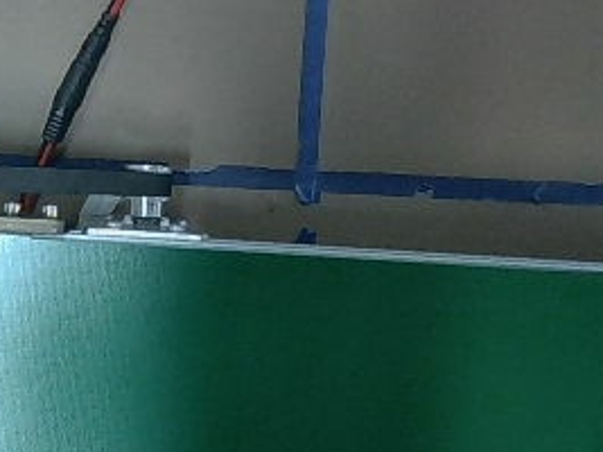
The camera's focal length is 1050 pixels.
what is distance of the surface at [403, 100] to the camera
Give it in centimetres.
It's 48 centimetres away.
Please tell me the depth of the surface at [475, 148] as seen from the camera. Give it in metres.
Roughly 0.49 metres from the viewpoint.
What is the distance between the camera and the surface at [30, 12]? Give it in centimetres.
Estimated at 45 centimetres.
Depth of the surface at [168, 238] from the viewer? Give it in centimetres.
It's about 40 centimetres away.
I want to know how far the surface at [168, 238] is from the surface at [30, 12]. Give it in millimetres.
I'd say 128 millimetres.
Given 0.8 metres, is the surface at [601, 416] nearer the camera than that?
Yes
